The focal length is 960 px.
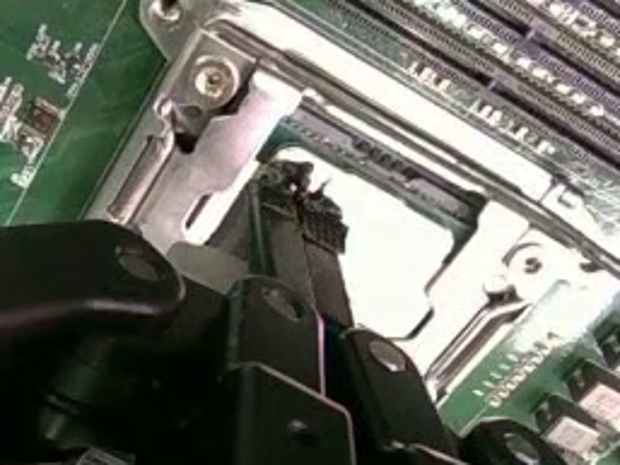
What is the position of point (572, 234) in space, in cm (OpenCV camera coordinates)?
(5.0, 0.1, 18.8)

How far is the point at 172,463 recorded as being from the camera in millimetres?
102

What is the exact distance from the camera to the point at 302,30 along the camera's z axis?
16.6 cm

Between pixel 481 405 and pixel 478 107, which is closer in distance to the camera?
pixel 478 107

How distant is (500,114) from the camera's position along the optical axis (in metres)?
0.176

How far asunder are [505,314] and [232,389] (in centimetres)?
10.6

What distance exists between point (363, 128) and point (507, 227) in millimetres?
35

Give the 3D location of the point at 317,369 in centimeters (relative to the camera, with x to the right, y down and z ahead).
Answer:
(0.1, 1.6, 11.3)

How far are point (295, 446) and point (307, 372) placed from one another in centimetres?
2.0

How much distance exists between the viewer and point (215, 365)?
0.353 feet

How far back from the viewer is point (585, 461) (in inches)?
8.54

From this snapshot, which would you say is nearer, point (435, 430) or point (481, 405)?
point (435, 430)

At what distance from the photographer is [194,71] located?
0.164 metres

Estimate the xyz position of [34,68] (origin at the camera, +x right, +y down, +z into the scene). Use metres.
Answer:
(-0.049, -0.029, 0.169)

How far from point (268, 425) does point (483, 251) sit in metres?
0.100

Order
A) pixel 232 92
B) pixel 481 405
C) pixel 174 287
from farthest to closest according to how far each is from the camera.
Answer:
1. pixel 481 405
2. pixel 232 92
3. pixel 174 287

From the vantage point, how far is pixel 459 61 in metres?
0.168

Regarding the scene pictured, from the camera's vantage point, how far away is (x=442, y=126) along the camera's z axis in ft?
0.578

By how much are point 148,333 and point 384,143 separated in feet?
0.270

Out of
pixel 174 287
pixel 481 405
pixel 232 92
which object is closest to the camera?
pixel 174 287

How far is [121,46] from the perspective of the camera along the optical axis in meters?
0.168
